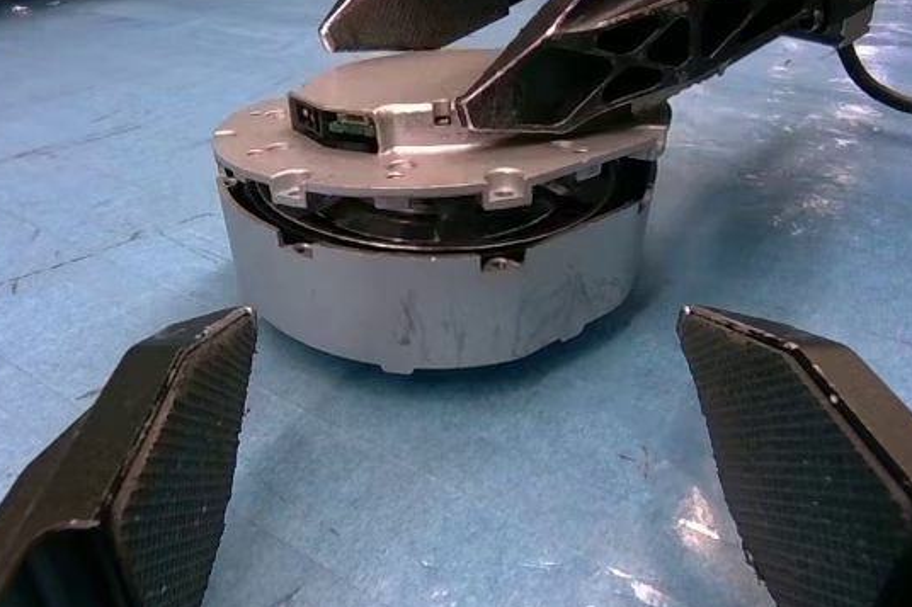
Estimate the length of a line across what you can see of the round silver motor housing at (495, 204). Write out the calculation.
True size ≈ 8.2 cm
Endpoints: (229, 229), (651, 191)
Size in the image = √((651 - 229)² + (229 - 191)²) = 424 px
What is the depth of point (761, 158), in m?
0.225
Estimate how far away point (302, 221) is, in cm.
12.0
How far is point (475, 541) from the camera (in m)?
0.104
